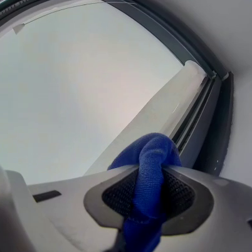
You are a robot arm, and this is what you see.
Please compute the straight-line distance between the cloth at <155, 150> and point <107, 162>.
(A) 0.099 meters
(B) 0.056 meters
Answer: A
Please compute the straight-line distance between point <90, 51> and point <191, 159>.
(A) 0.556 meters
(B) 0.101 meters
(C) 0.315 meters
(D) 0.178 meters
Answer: C
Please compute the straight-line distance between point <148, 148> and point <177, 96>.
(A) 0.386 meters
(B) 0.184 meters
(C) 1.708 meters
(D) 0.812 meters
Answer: B
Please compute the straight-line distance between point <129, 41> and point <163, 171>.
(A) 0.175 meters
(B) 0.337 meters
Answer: B
